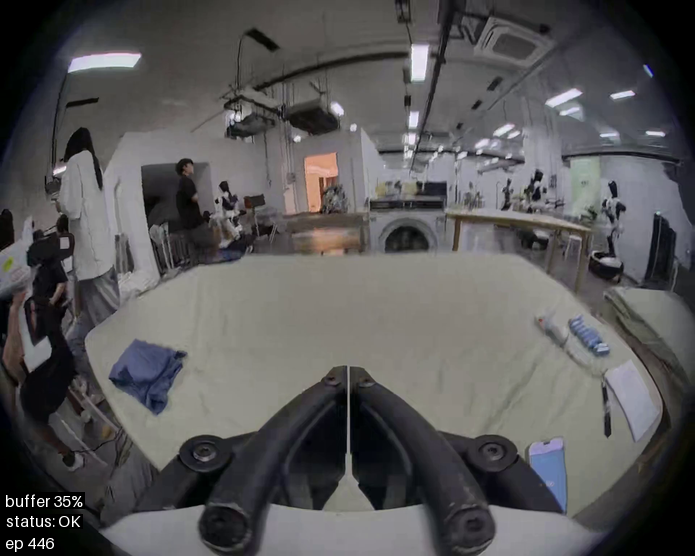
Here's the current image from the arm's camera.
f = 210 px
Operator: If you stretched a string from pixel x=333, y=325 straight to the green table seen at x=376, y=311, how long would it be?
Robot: Roughly 13 centimetres
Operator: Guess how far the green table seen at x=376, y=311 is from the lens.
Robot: Roughly 59 centimetres
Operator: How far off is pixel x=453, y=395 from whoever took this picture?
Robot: Roughly 29 centimetres
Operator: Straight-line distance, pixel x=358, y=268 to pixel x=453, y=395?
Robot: Roughly 71 centimetres
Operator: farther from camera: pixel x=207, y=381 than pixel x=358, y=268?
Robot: No
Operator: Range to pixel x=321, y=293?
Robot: Roughly 72 centimetres
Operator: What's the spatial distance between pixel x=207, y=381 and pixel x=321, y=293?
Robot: Roughly 47 centimetres
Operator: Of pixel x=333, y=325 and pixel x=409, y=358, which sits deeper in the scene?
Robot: Pixel x=333, y=325
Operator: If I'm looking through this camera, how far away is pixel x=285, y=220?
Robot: Roughly 187 centimetres
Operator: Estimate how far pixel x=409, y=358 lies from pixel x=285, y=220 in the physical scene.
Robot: Roughly 179 centimetres
